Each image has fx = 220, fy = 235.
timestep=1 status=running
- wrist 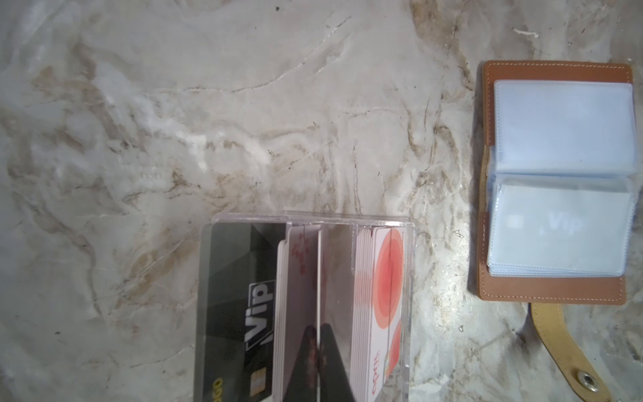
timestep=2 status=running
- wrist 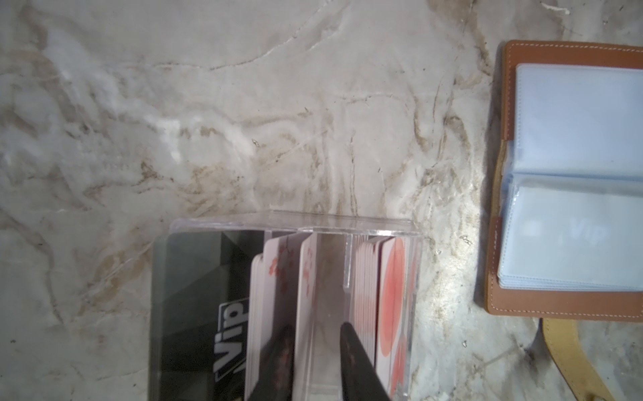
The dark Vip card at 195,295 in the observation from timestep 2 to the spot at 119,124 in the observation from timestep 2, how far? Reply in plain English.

Just about 5.0 inches.

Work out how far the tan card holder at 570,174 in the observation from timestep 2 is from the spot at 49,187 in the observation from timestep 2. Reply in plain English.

Estimated: 12.6 inches.

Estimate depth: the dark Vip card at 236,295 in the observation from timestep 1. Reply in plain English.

It's roughly 4.1 inches from the lens.

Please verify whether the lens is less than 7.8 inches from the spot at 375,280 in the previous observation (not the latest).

Yes.

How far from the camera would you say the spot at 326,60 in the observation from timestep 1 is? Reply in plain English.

That's 6.5 inches.

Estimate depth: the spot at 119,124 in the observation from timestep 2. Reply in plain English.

5.6 inches.

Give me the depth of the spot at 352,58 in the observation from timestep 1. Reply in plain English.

Looks like 6.5 inches.

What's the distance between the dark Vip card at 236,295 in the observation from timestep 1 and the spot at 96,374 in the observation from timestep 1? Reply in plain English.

6.3 inches

